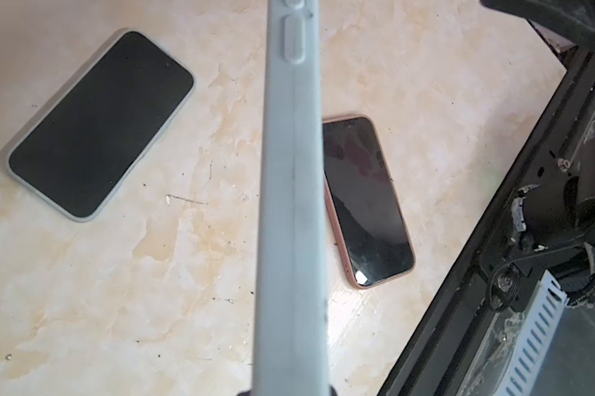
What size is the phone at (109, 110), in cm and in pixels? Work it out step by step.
Actual size: about 14.7 cm
Endpoints: (42, 196), (159, 47)
Size in the image = sqrt((159 - 42)^2 + (196 - 47)^2) = 189 px
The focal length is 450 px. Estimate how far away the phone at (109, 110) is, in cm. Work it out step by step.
Depth = focal length * actual size / size in the image = 450 * 14.7 / 189 = 35.0 cm
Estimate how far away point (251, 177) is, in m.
0.396
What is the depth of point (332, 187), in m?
0.412
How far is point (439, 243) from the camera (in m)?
0.453
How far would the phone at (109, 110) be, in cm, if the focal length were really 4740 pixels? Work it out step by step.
Depth = focal length * actual size / size in the image = 4740 * 14.7 / 189 = 368.7 cm
